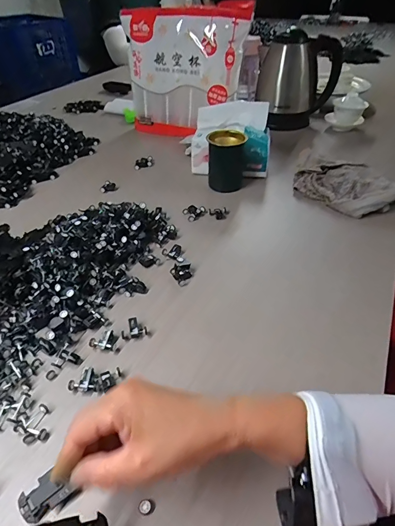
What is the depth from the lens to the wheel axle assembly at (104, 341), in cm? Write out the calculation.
Edges: (89, 341), (118, 341)
Real span across the line of sight ≈ 3.5 cm
Apparent span = 118 - 89 = 29 px
Focal length ≈ 350 px
Depth = focal length × real span / apparent span = 350 × 3.5 / 29 = 42.2 cm
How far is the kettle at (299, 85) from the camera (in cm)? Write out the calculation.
Edges: (295, 27), (295, 130)
Real span across the line of sight ≈ 27.9 cm
Apparent span = 130 - 27 = 103 px
Depth = focal length × real span / apparent span = 350 × 27.9 / 103 = 94.8 cm
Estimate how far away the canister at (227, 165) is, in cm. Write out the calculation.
Edges: (227, 130), (227, 193)
Real span across the line of sight ≈ 12.7 cm
Apparent span = 193 - 130 = 63 px
Depth = focal length × real span / apparent span = 350 × 12.7 / 63 = 70.6 cm
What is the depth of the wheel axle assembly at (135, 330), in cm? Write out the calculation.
Edges: (120, 333), (150, 333)
Real span across the line of sight ≈ 3.7 cm
Apparent span = 150 - 120 = 30 px
Depth = focal length × real span / apparent span = 350 × 3.7 / 30 = 43.2 cm
